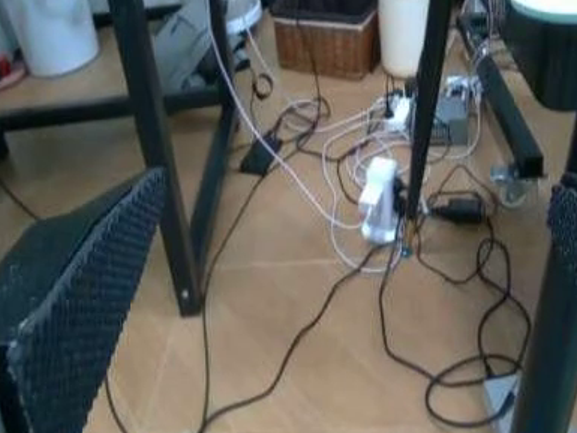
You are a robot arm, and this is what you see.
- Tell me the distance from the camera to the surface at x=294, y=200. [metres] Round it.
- approximately 1.5 m
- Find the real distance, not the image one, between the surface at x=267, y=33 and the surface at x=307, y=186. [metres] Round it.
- approximately 1.1 m
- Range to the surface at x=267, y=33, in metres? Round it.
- approximately 2.4 m
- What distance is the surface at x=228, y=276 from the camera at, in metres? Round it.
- approximately 1.3 m
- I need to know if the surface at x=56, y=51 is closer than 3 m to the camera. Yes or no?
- yes
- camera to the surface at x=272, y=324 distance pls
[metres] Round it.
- approximately 1.2 m
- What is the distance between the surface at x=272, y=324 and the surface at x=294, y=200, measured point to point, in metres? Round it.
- approximately 0.4 m
